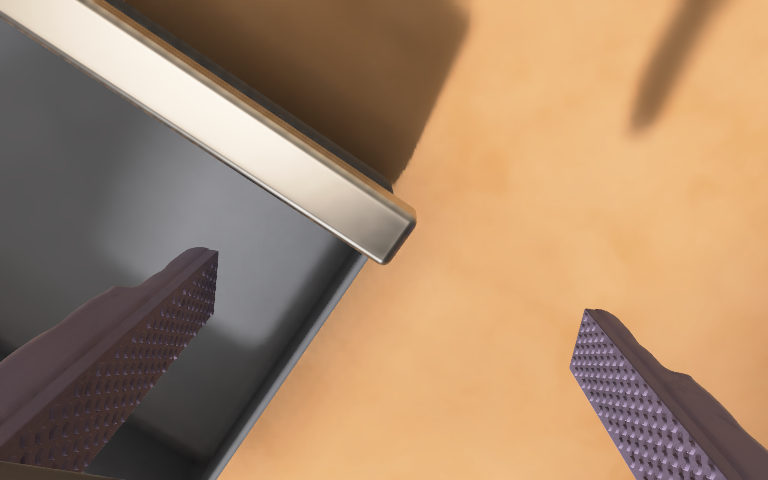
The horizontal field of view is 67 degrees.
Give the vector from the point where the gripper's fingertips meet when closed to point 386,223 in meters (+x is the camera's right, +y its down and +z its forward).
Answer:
(-0.004, -0.028, -0.089)

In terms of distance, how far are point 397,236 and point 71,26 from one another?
0.243ft

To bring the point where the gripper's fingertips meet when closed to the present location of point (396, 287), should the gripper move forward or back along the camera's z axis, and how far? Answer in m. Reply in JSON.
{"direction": "forward", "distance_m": 0.060}

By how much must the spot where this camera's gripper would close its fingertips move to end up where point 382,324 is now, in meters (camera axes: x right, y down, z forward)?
(-0.005, 0.014, 0.063)

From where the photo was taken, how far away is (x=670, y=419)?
0.455ft

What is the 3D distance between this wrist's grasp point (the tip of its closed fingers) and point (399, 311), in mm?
63

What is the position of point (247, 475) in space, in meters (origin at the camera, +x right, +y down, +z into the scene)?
(-0.067, 0.116, 0.286)

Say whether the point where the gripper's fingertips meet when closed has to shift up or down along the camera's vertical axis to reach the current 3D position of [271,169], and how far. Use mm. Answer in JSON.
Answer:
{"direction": "up", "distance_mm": 39}

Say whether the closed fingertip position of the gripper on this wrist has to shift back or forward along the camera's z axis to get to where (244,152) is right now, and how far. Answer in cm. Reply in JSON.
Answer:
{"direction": "back", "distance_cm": 9.1}

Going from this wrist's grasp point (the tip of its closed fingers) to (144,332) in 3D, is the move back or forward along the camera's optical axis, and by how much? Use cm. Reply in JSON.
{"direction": "back", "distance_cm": 6.3}

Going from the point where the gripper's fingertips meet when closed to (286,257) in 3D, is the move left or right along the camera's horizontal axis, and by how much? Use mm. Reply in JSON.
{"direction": "left", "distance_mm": 47}

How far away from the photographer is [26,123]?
239mm

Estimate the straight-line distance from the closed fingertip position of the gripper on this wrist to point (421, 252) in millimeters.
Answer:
61

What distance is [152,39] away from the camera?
11.2 centimetres

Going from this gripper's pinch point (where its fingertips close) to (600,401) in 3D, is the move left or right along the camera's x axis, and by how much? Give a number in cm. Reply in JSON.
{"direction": "right", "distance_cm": 6.2}

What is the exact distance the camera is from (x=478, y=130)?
0.25 m

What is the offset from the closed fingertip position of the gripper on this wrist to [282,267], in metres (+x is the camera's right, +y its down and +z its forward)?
(-0.049, -0.013, 0.046)

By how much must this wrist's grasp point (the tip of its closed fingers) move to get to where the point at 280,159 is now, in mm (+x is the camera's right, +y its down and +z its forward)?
(-25, -41, -91)
